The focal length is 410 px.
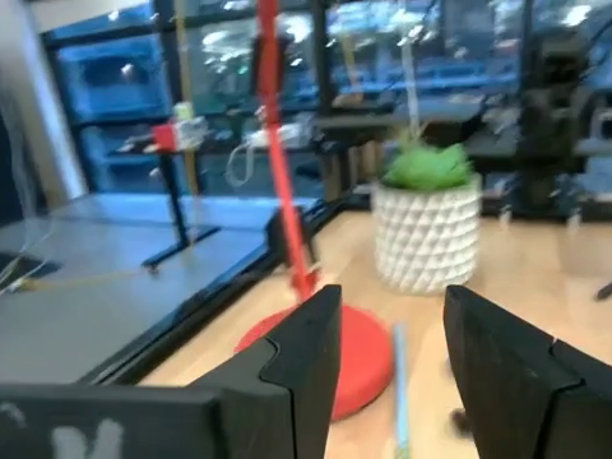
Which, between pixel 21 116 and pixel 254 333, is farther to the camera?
pixel 21 116

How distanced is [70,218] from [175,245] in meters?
1.645

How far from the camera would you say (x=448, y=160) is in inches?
18.24

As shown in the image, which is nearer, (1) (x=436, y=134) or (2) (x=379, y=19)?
(1) (x=436, y=134)

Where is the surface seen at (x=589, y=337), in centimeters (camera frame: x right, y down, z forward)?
(27.4, 10.4, 37.0)

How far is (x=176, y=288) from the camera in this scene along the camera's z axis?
2.618m

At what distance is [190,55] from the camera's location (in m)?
3.552

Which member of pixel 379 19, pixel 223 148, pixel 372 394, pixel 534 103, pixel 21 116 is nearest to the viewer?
pixel 372 394

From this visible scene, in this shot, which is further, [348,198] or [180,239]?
[180,239]

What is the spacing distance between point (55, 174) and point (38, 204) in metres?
0.342

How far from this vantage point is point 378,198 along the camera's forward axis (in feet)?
1.591

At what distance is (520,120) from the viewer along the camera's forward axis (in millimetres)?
512

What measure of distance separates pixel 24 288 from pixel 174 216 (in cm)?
103.0

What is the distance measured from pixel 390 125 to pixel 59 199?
171.87 inches

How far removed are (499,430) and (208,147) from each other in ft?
8.189

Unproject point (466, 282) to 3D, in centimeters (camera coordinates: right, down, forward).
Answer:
(19.8, 6.6, 49.4)

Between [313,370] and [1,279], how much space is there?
361.9 centimetres

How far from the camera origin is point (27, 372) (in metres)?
1.970

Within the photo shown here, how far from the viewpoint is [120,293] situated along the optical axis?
2.629 meters

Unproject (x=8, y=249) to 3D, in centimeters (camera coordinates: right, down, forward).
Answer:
(-241.8, 16.3, 359.9)

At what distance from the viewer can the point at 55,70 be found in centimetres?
411.6

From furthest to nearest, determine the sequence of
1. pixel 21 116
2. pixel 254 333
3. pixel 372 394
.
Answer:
pixel 21 116 > pixel 254 333 > pixel 372 394

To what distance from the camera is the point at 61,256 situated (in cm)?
329.7
